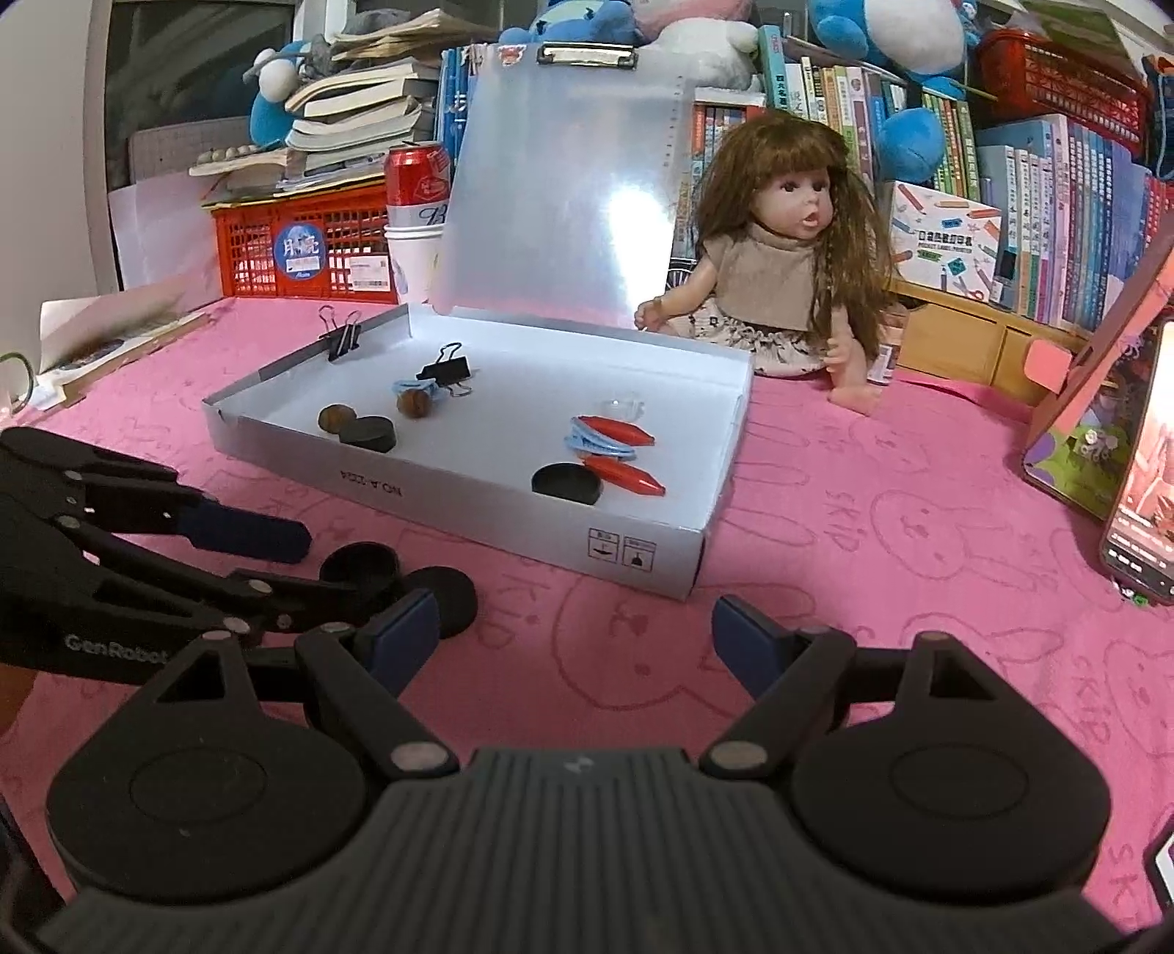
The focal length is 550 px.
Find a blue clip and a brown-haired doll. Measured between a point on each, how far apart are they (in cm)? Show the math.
Blue clip: at (585, 439), depth: about 29.7 cm
Brown-haired doll: at (789, 282), depth: about 40.7 cm
Gap in the image plane: about 21.6 cm
Depth gap = 40.7 - 29.7 = 11.0 cm
Straight-line distance = sqrt(gap in the image plane^2 + depth gap^2) = sqrt(21.6^2 + 11.0^2) = 24.2 cm
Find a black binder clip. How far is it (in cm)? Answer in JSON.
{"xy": [344, 336], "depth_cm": 38.5}
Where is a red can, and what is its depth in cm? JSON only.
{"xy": [417, 170], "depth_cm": 45.0}
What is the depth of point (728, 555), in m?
0.24
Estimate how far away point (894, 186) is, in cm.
39.9
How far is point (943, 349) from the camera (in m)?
0.44
